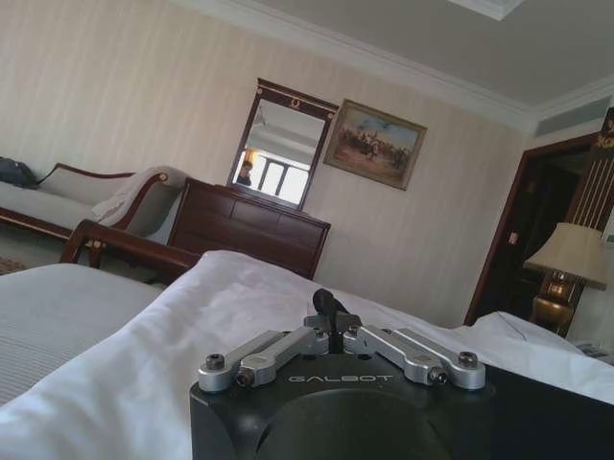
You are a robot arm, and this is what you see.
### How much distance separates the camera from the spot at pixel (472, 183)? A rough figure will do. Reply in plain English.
From the lens, the spot at pixel (472, 183) is about 3.5 m away.

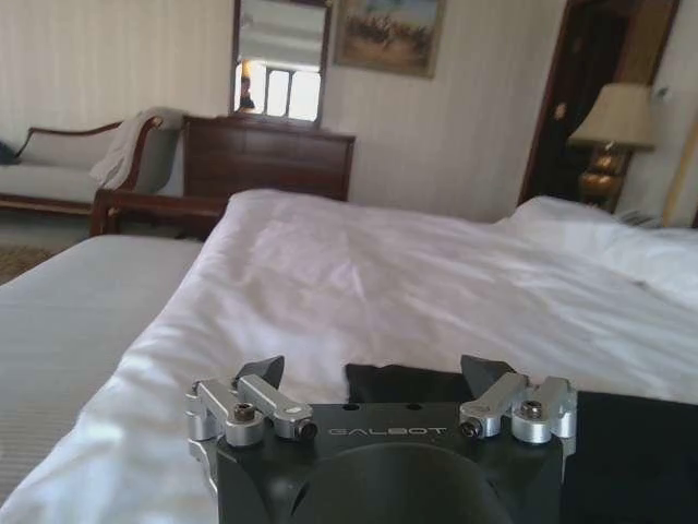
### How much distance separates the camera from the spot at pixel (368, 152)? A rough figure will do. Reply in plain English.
From the lens, the spot at pixel (368, 152) is about 3.5 m away.

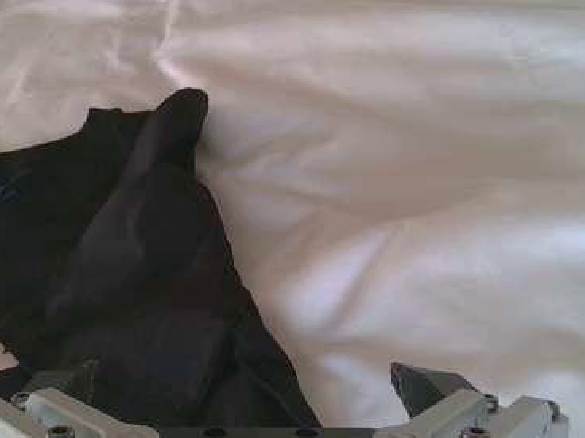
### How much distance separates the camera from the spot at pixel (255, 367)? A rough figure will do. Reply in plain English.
From the lens, the spot at pixel (255, 367) is about 0.3 m away.

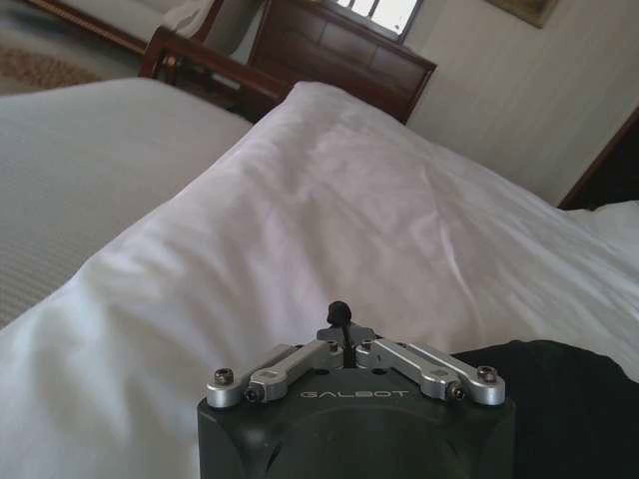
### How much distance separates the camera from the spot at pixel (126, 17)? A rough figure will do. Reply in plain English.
From the lens, the spot at pixel (126, 17) is about 2.4 m away.

